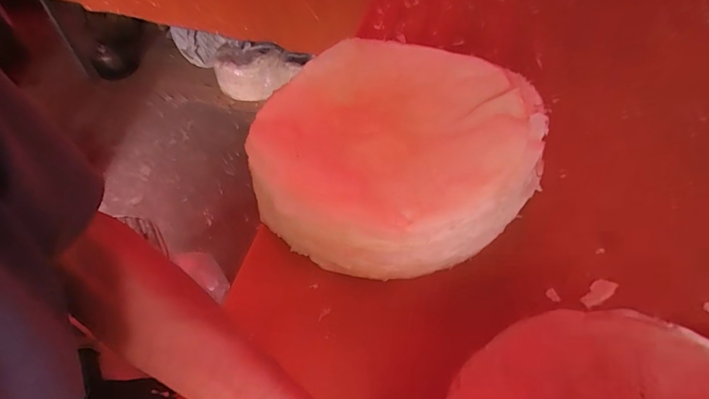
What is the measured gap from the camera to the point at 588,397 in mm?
348

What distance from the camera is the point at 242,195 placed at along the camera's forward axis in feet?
4.82

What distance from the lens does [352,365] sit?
0.40 meters

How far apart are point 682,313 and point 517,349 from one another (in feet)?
0.57

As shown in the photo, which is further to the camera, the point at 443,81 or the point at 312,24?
the point at 312,24

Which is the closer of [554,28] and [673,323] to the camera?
[673,323]

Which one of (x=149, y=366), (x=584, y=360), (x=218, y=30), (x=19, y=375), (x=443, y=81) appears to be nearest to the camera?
(x=19, y=375)

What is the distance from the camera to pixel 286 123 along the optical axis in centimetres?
53.7

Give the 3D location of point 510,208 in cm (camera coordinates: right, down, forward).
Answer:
(17.7, 1.0, 43.7)

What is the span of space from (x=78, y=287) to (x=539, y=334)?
1.343ft

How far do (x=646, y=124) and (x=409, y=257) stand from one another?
0.42 meters

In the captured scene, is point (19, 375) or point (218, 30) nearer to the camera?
point (19, 375)

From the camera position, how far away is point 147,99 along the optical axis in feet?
6.32

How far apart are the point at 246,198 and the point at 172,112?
2.374 ft

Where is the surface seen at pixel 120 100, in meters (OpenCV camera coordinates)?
(-1.211, -0.513, 1.988)

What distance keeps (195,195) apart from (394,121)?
4.039ft

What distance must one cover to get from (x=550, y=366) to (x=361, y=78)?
1.457 ft

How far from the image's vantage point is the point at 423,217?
16.52 inches

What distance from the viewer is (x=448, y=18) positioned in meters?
0.86

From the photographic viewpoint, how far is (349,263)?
439 mm

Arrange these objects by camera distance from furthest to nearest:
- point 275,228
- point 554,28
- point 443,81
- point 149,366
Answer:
point 554,28 → point 443,81 → point 275,228 → point 149,366

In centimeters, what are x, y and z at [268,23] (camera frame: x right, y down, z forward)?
(-31.1, -63.4, 138.7)

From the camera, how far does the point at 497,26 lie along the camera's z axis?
853 millimetres
